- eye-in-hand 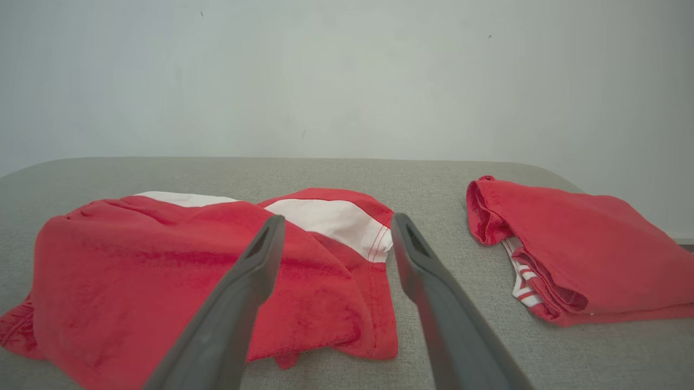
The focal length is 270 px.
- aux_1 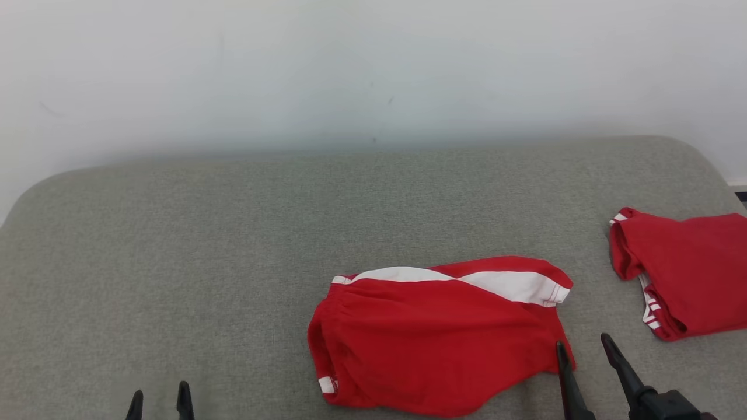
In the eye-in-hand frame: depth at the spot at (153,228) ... 213 mm
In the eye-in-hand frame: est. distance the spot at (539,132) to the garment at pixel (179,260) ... 736 mm
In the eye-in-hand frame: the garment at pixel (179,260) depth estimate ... 199 mm
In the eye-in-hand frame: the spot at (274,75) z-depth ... 572 mm
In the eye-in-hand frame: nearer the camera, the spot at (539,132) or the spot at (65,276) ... the spot at (65,276)
